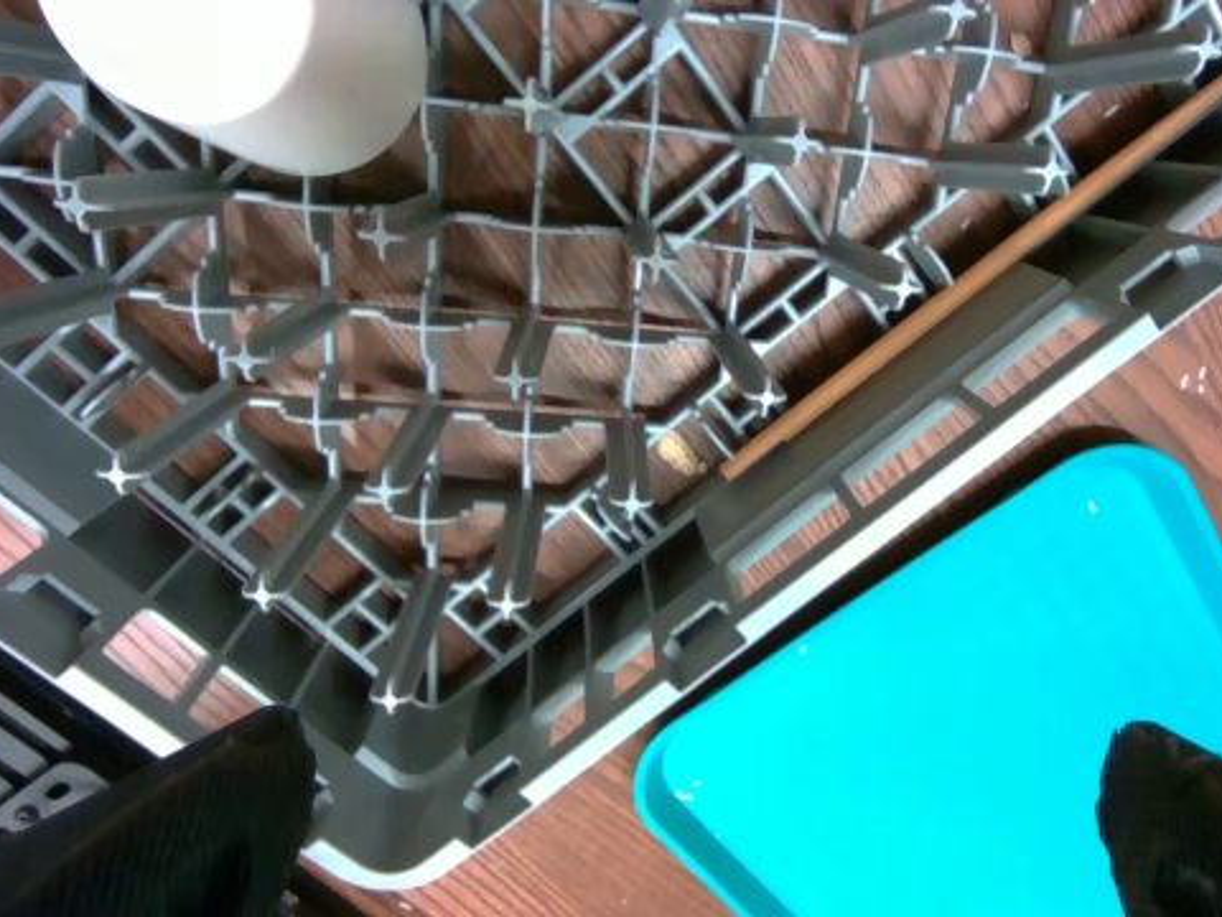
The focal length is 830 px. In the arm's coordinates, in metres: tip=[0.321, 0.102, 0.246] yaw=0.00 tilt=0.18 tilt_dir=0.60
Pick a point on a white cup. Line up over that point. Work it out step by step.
White cup: at (250, 62)
Where the gripper would land: (615, 336)
Gap right in the picture ≈ -0.082 m
Gap up in the picture ≈ 0.083 m
Picture right, in the arm's axes = (cos(yaw), sin(yaw)) = (cos(0.00), sin(0.00)) = (1.000, 0.000)
Picture up, in the arm's axes = (-sin(yaw), cos(yaw)) = (0.000, 1.000)
Move = gap right × picture right + gap up × picture up = -0.082 × (1.000, 0.000) + 0.083 × (0.000, 1.000) = (-0.082, 0.083) m
New position = tip + move = (0.321, 0.102) + (-0.082, 0.083) = (0.239, 0.185) m
Distance to move = √((-0.082)² + 0.083²) = 0.117 m
Lined up before moving (within 0.02 m)? 0.117 ≥ 0.02, so no
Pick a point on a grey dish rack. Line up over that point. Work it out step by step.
Grey dish rack: at (655, 383)
Where the gripper would land: (615, 336)
Gap right in the picture ≈ 0.015 m
Gap up in the picture ≈ -0.021 m
Picture right, in the arm's axes = (cos(yaw), sin(yaw)) = (cos(0.00), sin(0.00)) = (1.000, 0.000)
Picture up, in the arm's axes = (-sin(yaw), cos(yaw)) = (0.000, 1.000)
Move = gap right × picture right + gap up × picture up = 0.015 × (1.000, 0.000) + (-0.021) × (0.000, 1.000) = (0.015, -0.021) m
New position = tip + move = (0.321, 0.102) + (0.015, -0.021) = (0.336, 0.081) m
Distance to move = √(0.015² + (-0.021)²) = 0.026 m
Lined up before moving (within 0.02 m)? 0.026 ≥ 0.02, so no
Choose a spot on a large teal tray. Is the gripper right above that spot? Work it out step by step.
Large teal tray: at (1042, 714)
Where the gripper would land: (615, 336)
Gap right in the picture ≈ 0.215 m
Gap up in the picture ≈ -0.205 m
Picture right, in the arm's axes = (cos(yaw), sin(yaw)) = (cos(0.00), sin(0.00)) = (1.000, 0.000)
Picture up, in the arm's axes = (-sin(yaw), cos(yaw)) = (0.000, 1.000)
Move = gap right × picture right + gap up × picture up = 0.215 × (1.000, 0.000) + (-0.205) × (0.000, 1.000) = (0.215, -0.205) m
New position = tip + move = (0.321, 0.102) + (0.215, -0.205) = (0.536, -0.103) m
Distance to move = √(0.215² + (-0.205)²) = 0.297 m
Lined up (within 0.02 m)? 0.297 ≥ 0.02, so no
